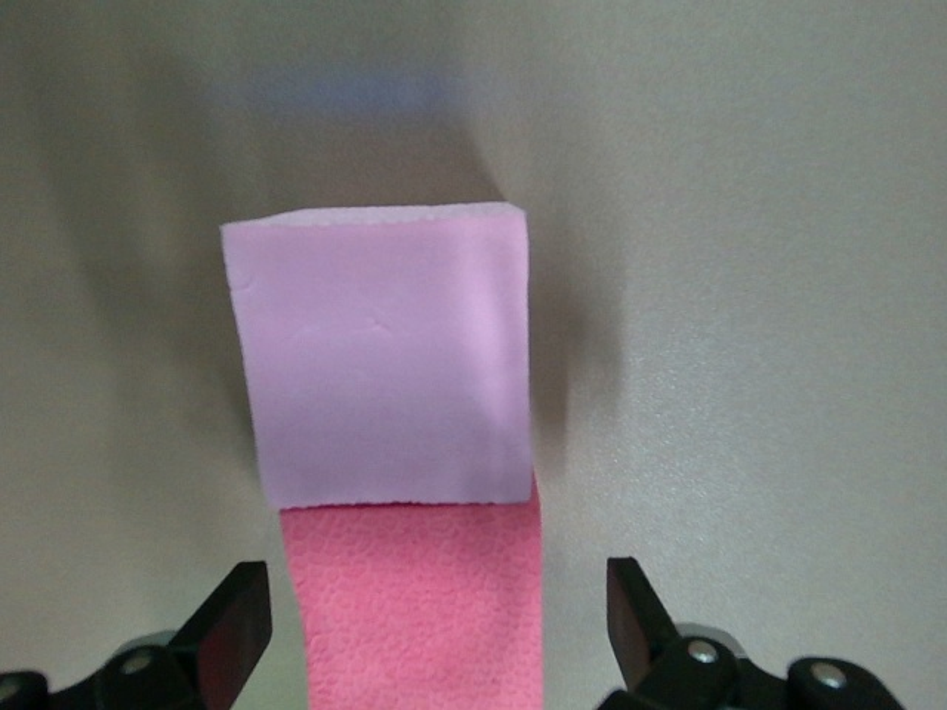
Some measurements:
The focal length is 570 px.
Prompt: you're the gripper. is the pink block at pixel column 378, row 357 less than 20cm from your fingertips? Write 1 for yes and 0 for no.
Response: 1

Prompt: How far is the red block at pixel column 416, row 607 laterally from where the fingertips are?
Response: Left: 0.4cm

